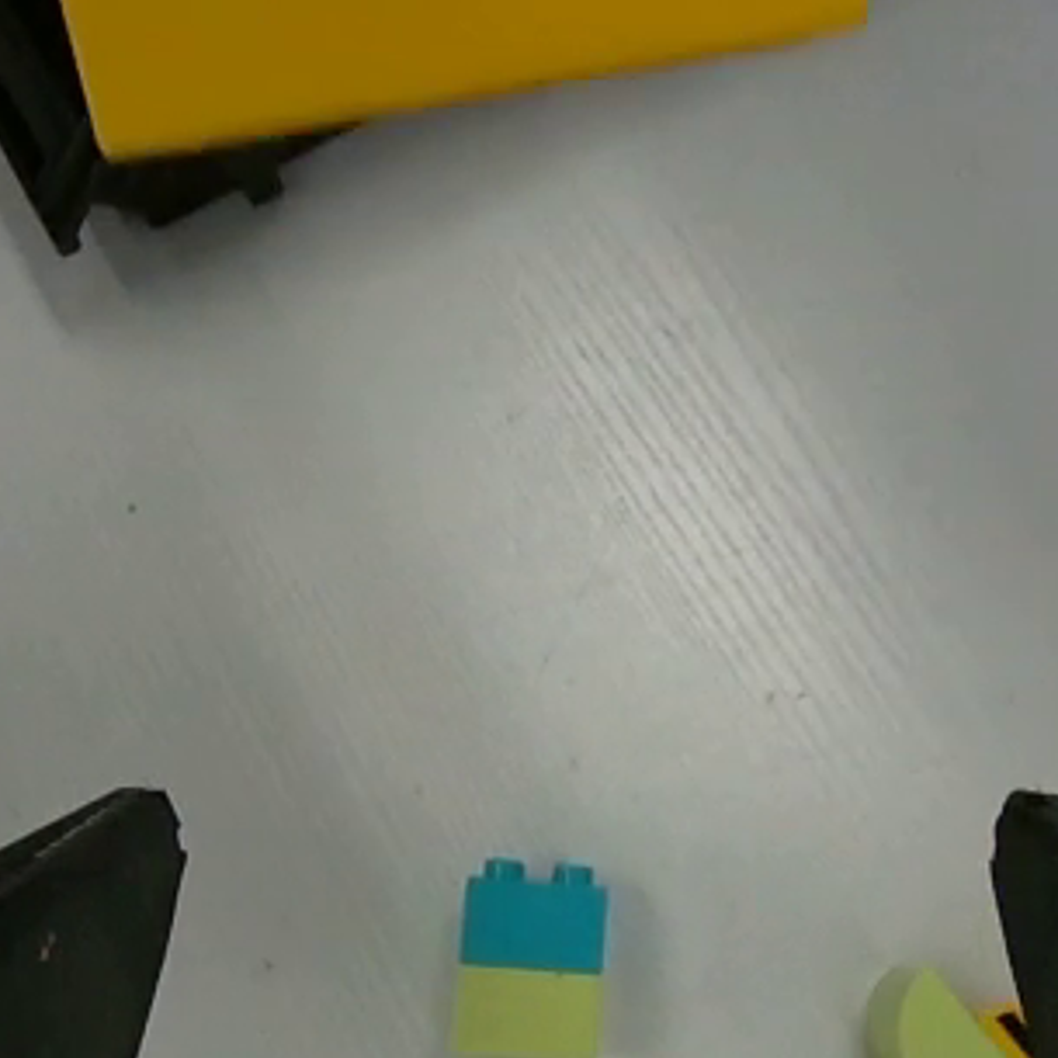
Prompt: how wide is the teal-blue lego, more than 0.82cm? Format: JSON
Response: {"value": true}

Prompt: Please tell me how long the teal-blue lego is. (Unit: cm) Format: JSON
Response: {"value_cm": 3.0}

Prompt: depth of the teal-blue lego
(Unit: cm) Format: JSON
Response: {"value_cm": 29.9}

